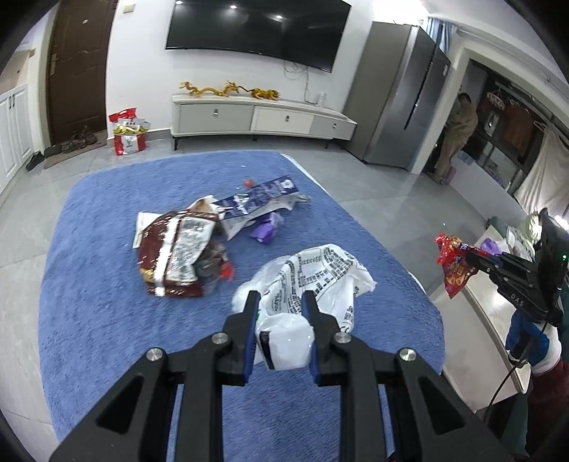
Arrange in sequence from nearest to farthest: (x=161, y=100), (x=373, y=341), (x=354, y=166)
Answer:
(x=373, y=341) < (x=161, y=100) < (x=354, y=166)

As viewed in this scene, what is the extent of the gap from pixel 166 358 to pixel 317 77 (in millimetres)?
2420

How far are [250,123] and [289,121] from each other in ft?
1.21

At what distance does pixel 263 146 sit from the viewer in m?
1.80

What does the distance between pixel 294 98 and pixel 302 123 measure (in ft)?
1.13

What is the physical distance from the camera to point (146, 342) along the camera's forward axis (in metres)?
0.19

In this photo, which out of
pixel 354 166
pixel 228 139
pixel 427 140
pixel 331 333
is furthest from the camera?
pixel 427 140

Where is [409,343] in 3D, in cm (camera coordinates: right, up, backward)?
(18.9, -15.4, -25.7)

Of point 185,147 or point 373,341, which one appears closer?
point 373,341

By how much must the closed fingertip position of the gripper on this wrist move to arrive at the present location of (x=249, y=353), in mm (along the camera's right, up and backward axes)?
(-12, -9, 55)

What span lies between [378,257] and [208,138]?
6.012 feet

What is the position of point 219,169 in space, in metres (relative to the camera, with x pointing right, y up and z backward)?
(-0.138, 0.157, -0.457)

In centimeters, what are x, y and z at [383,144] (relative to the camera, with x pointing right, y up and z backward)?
(109.3, 102.3, -201.2)

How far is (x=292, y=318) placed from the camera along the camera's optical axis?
94 mm

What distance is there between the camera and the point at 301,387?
0.20m

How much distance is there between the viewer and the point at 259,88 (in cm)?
163.2

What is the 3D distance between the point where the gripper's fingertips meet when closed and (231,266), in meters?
0.18

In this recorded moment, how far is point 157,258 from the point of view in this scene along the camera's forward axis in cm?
23.6

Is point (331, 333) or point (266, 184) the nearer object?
point (331, 333)

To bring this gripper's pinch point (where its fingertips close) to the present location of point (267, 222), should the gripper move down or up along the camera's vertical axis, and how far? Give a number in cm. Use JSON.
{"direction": "up", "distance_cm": 6.0}

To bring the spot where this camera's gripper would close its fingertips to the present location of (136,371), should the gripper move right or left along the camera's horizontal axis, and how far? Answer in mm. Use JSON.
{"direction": "left", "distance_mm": 49}

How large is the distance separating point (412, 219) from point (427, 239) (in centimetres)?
23.8

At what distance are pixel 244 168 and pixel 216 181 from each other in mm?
88

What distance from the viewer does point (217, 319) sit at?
9.28 inches

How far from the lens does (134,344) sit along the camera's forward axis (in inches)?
7.20

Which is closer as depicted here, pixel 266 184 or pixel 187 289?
pixel 187 289

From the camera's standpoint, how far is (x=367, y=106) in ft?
6.14
